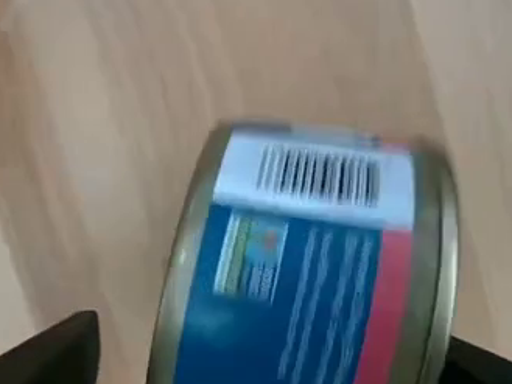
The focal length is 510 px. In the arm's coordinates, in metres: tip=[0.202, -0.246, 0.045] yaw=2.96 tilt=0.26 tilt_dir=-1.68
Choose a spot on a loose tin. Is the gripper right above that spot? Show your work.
Loose tin: at (299, 319)
Where the gripper would land: (234, 341)
Gap right in the image ≈ 0.007 m
Gap up in the image ≈ 0.014 m
Image right, in the arm's axes = (cos(yaw), sin(yaw)) = (cos(2.96), sin(2.96)) = (-0.984, 0.181)
Image up, in the arm's axes = (-sin(yaw), cos(yaw)) = (-0.181, -0.984)
Move = gap right * image right + gap up * image up = 0.007 * (-0.984, 0.181) + 0.014 * (-0.181, -0.984) = (-0.009, -0.013) m
Goal = tip + move = (0.202, -0.246) + (-0.009, -0.013) = (0.193, -0.259) m
Length of the move = sqrt((-0.009)^2 + (-0.013)^2) = 0.016 m
Lined up (within 0.02 m)? 0.016 < 0.02, so yes
